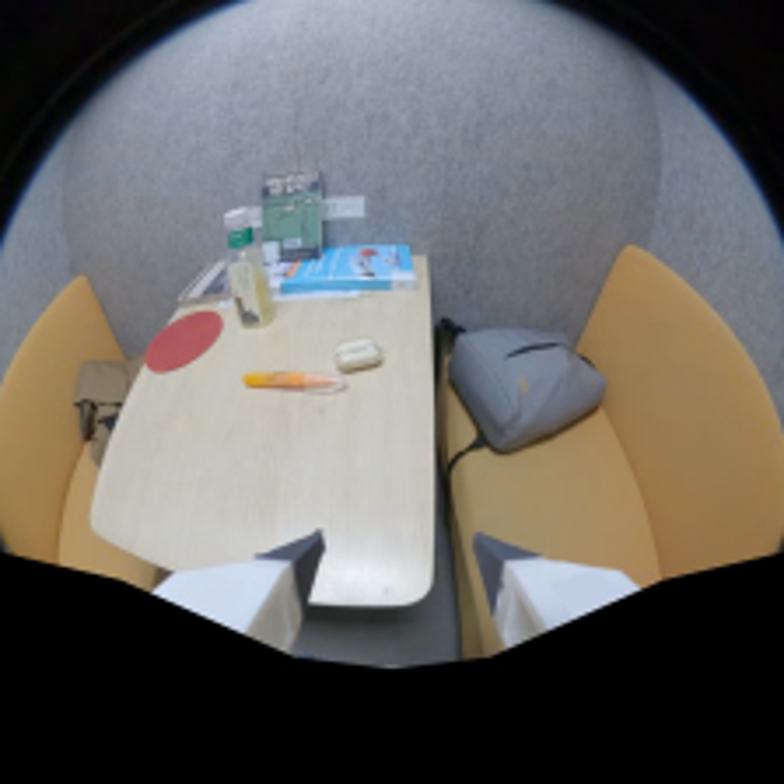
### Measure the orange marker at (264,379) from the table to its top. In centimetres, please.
1.7 centimetres

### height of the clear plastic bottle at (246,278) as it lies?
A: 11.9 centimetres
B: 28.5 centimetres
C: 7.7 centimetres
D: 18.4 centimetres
D

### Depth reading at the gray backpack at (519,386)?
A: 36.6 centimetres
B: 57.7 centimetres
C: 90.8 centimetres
B

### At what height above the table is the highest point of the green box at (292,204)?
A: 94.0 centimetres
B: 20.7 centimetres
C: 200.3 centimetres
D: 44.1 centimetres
B

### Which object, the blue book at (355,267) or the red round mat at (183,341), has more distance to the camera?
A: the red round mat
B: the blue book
B

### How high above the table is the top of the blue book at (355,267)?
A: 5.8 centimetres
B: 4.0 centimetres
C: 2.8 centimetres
C

